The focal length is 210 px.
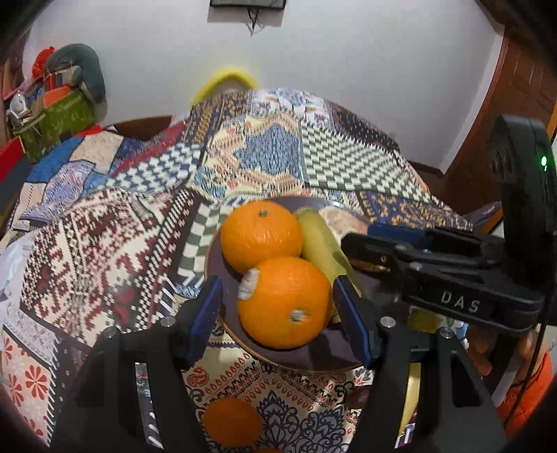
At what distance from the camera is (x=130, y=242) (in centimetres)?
15.8

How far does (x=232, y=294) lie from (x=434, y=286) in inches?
5.45

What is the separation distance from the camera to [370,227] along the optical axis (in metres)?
0.180

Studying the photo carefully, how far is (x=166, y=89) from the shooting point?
0.997 meters

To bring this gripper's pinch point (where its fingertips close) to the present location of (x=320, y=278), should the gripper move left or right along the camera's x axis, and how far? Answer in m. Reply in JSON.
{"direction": "right", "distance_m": 0.026}

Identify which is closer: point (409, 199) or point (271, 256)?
point (271, 256)

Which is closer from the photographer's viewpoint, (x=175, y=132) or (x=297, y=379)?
(x=297, y=379)

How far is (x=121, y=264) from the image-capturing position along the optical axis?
144mm

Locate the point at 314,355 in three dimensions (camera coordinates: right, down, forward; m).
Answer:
(0.026, 0.095, 0.133)

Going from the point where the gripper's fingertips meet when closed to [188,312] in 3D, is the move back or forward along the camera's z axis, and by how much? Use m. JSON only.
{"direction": "back", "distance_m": 0.050}

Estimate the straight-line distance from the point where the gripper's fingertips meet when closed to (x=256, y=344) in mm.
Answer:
50

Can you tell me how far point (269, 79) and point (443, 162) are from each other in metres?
1.926

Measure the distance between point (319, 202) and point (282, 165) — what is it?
86 mm

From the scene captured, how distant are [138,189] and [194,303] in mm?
246

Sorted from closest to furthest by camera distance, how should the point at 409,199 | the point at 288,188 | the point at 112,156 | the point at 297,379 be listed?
the point at 297,379 → the point at 288,188 → the point at 409,199 → the point at 112,156

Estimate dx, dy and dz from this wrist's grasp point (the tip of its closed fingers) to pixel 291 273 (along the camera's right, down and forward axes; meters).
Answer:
(0.007, -0.006, -0.007)

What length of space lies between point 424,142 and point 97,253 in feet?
7.179

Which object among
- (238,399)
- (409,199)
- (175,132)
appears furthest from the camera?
(175,132)

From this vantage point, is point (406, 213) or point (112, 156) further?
point (112, 156)

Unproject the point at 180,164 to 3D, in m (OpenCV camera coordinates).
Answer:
(-0.152, -0.093, 0.296)

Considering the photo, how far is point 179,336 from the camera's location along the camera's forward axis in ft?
0.220

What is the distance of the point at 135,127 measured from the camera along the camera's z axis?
0.605m

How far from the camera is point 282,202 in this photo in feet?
0.790

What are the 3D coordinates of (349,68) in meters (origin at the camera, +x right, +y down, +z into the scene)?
(0.450, -0.998, 1.044)

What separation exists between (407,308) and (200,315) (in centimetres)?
17.4

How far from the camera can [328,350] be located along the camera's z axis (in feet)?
0.453

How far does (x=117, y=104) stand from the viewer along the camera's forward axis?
0.951 metres
